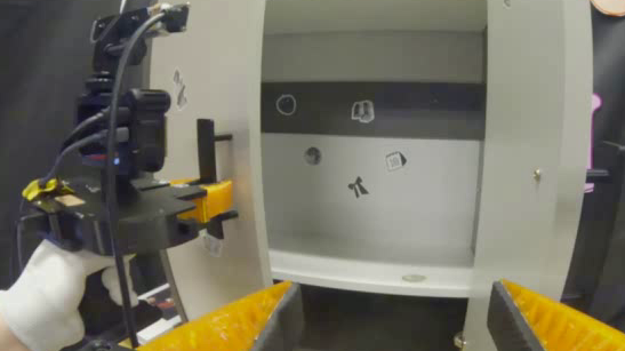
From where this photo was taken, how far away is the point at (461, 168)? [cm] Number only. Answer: 72.6
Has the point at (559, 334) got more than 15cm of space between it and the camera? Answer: nope
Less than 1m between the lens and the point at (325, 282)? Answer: yep
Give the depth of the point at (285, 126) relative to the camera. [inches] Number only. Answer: 33.1
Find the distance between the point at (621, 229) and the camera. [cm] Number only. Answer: 76.8
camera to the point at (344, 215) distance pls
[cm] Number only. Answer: 84.9
